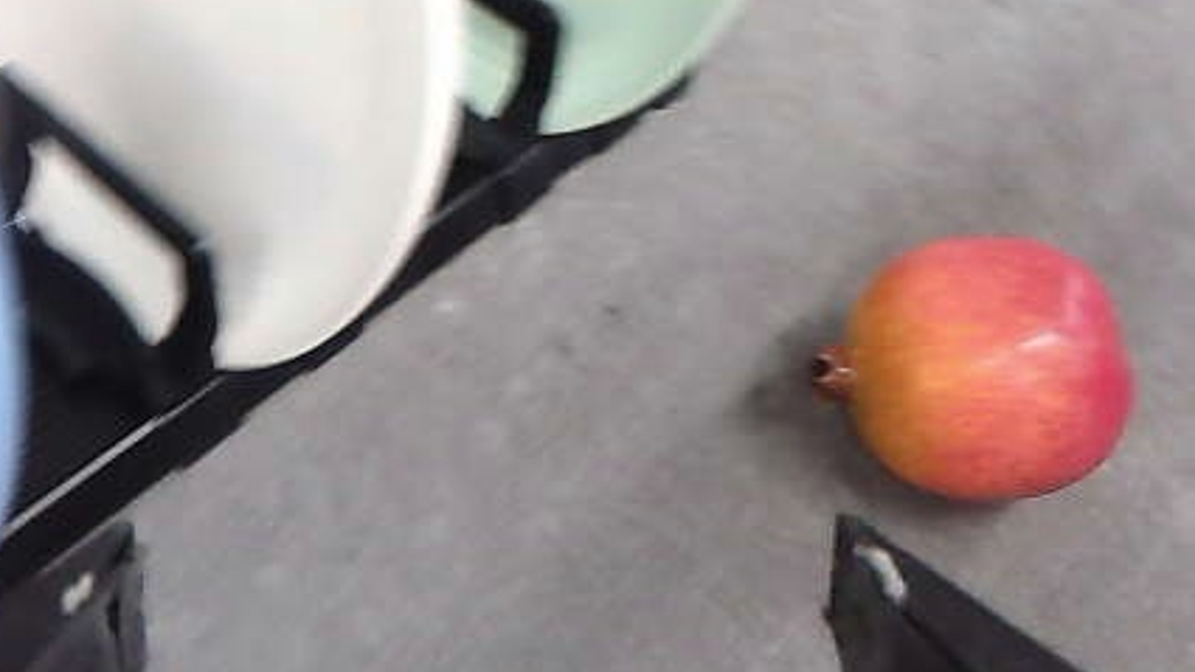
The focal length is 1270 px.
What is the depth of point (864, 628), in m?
0.113
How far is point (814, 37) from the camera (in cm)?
54.2
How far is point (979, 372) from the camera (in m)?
0.354
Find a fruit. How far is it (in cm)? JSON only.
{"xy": [979, 369], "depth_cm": 35.4}
